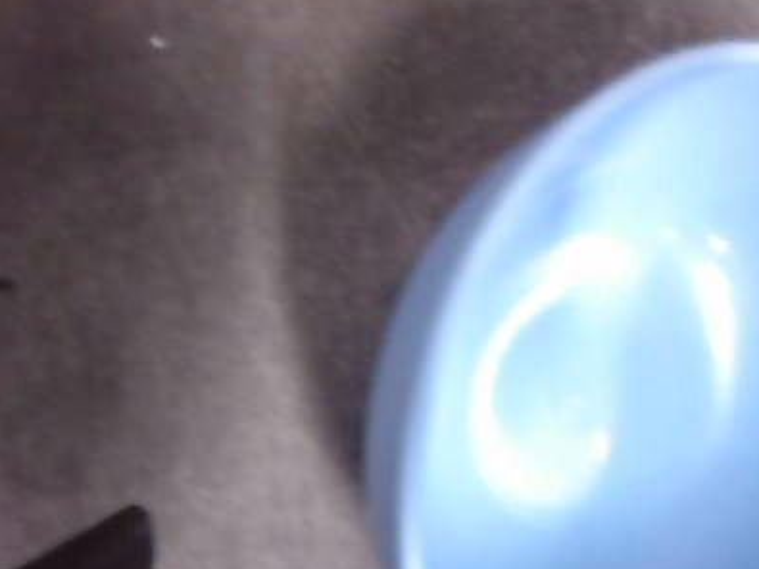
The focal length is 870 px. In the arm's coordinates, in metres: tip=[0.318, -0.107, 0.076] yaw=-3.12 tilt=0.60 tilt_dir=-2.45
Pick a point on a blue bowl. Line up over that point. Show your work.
Blue bowl: pixel (711, 306)
Going straight down, the gripper lands at: (347, 468)
Error right in the picture ≈ 0.085 m
Error up in the picture ≈ 0.031 m
Picture right, in the arm's axes = (cos(yaw), sin(yaw)) = (cos(-3.12), sin(-3.12)) = (-1.000, -0.022)
Picture up, in the arm's axes = (-sin(yaw), cos(yaw)) = (0.022, -1.000)
Move = error right · picture right + error up · picture up = 0.085 · (-1.000, -0.022) + 0.031 · (0.022, -1.000) = (-0.084, -0.033) m
New position = tip + move = (0.318, -0.107) + (-0.084, -0.033) = (0.234, -0.140) m
Distance to move = √((-0.084)² + (-0.033)²) = 0.090 m
Lined up before the move (within 0.02 m)? 0.090 ≥ 0.02, so no
